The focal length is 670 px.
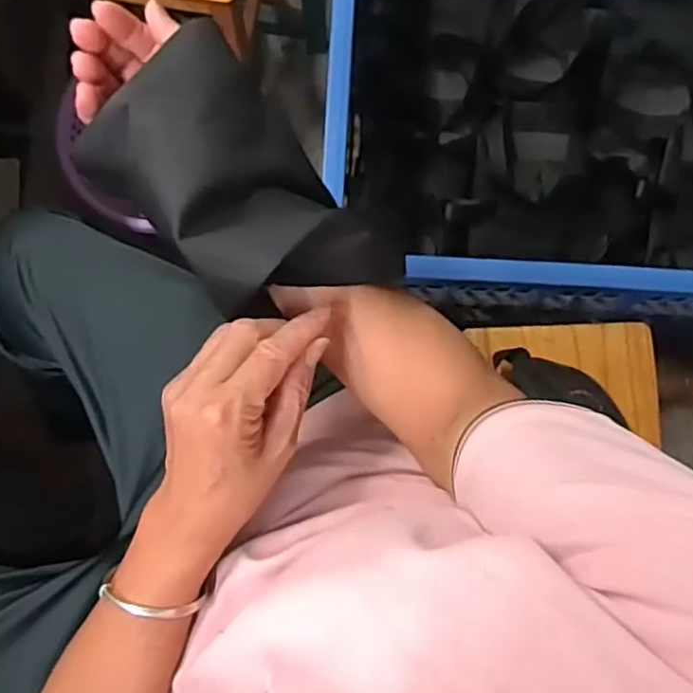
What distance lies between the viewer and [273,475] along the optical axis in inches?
14.23

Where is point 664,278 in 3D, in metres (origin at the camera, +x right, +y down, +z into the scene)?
(0.417, -0.089, 0.897)

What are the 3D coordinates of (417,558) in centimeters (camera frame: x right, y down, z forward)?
(2.8, 8.4, 26.2)

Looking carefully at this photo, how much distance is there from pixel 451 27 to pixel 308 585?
0.873 meters

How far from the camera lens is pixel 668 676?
7.27 inches

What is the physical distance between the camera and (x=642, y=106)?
39.78 inches

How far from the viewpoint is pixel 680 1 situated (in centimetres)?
105.1

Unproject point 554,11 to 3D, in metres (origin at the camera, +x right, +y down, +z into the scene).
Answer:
(0.295, -0.477, 0.974)

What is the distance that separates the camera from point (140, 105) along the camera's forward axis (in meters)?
0.363

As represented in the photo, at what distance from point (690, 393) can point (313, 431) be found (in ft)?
2.955

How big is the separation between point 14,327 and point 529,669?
20.30 inches

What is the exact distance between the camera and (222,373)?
342 millimetres

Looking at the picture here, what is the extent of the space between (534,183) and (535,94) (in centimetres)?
16.1

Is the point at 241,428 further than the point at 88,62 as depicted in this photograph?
No

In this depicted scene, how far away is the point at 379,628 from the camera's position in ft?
0.839

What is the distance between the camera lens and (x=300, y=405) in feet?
1.191

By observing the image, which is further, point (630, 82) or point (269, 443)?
point (630, 82)

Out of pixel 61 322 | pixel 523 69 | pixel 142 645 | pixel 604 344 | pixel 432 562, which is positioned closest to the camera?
pixel 432 562

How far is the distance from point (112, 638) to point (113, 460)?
8.06 inches

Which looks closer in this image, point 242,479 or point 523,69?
point 242,479

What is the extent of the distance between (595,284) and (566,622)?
2.501 feet

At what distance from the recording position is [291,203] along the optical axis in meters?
0.362

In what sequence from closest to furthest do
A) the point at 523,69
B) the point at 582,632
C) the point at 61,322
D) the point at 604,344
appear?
the point at 582,632 < the point at 61,322 < the point at 604,344 < the point at 523,69
